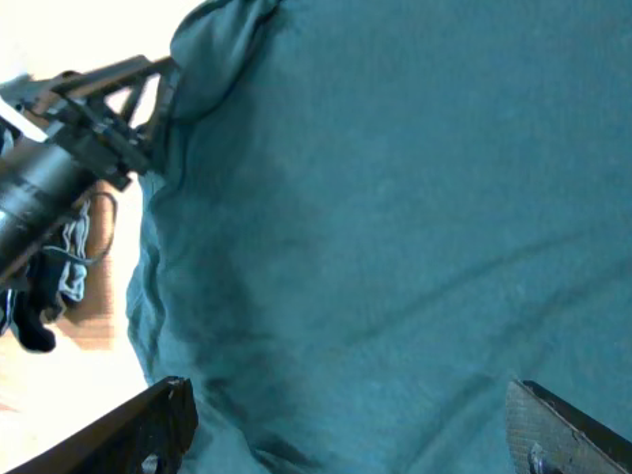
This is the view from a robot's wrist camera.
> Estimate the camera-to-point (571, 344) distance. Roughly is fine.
230 mm
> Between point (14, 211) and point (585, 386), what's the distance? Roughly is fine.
373 mm
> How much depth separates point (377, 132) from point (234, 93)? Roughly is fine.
73 mm
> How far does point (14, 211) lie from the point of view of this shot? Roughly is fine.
313 mm
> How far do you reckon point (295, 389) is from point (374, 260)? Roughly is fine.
125 mm
